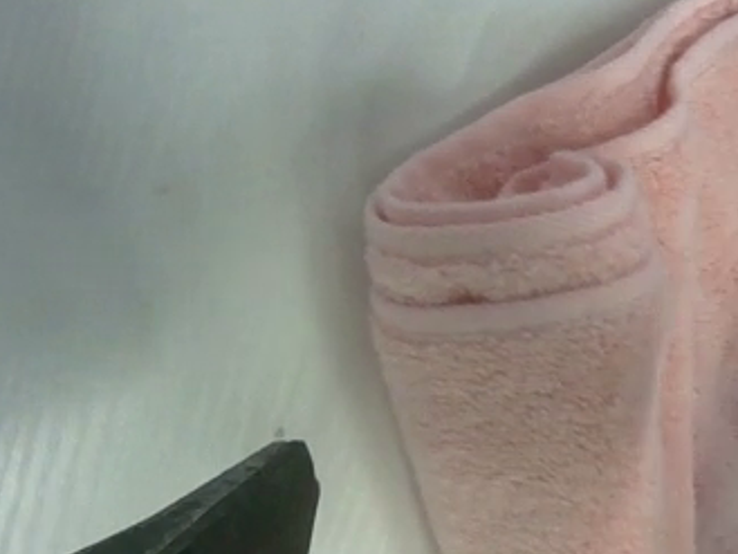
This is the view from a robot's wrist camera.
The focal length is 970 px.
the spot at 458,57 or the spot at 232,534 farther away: the spot at 458,57
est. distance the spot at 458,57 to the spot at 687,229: 7 centimeters
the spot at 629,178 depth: 18 centimeters
